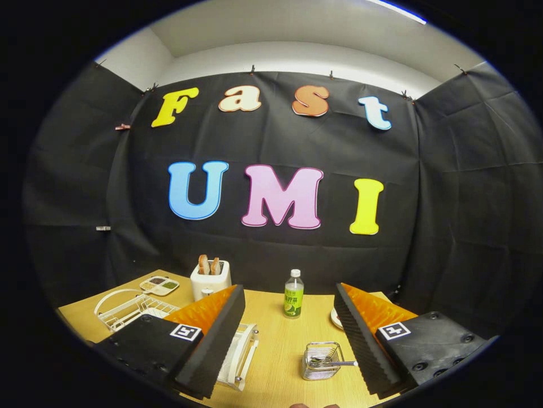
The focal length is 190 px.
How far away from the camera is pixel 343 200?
78.5 centimetres

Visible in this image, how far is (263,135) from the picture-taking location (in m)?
0.82

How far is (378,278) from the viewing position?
756 mm

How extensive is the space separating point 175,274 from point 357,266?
91.5cm

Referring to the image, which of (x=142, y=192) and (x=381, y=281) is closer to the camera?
(x=381, y=281)

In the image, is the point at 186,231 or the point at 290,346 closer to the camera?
the point at 290,346

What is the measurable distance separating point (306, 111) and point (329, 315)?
1042 mm

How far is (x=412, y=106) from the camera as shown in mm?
771

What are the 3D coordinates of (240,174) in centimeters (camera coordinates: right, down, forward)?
(-13.9, -14.9, 81.1)

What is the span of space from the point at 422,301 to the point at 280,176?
1.04 m

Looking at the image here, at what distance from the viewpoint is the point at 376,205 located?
780 millimetres

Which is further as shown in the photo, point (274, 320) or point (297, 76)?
point (297, 76)

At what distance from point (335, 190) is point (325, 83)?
2.482 ft

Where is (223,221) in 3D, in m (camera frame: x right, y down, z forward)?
(-0.213, 0.088, 0.801)

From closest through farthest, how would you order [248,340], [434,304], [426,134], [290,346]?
[248,340]
[290,346]
[434,304]
[426,134]

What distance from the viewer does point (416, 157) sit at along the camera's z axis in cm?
77.8

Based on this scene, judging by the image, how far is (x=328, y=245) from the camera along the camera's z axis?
2.529 ft

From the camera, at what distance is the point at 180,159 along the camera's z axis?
837 mm

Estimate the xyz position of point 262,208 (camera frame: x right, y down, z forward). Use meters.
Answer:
(-0.041, 0.020, 0.795)

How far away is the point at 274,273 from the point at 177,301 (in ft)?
1.47

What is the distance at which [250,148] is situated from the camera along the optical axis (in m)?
0.82

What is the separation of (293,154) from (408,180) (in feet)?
2.05

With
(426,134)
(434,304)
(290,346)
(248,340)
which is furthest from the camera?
(426,134)
